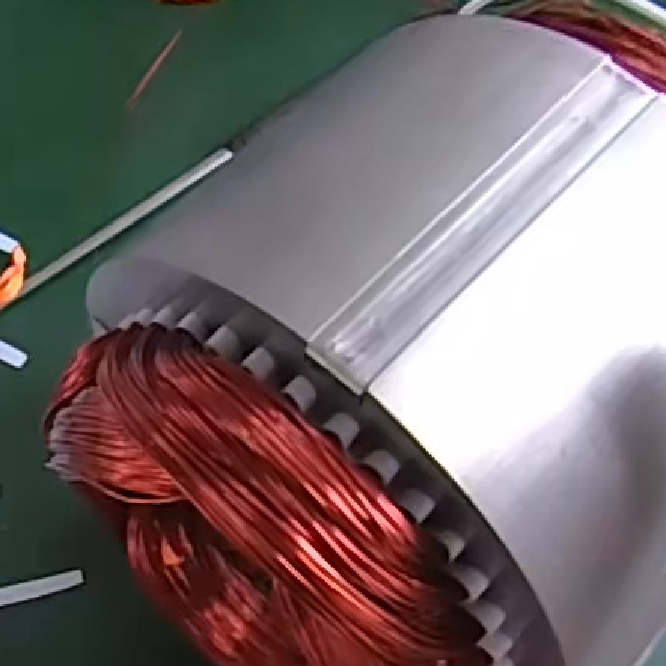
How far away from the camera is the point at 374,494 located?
193 mm

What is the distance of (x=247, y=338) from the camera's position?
0.672ft

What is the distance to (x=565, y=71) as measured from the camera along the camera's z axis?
22.9cm

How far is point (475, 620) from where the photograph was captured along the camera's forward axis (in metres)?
0.201

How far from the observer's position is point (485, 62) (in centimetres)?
23.5

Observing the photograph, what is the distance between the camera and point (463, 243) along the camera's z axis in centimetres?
20.2

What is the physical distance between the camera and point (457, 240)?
202 mm

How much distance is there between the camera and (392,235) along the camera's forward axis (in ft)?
0.663

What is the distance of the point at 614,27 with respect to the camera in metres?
0.252
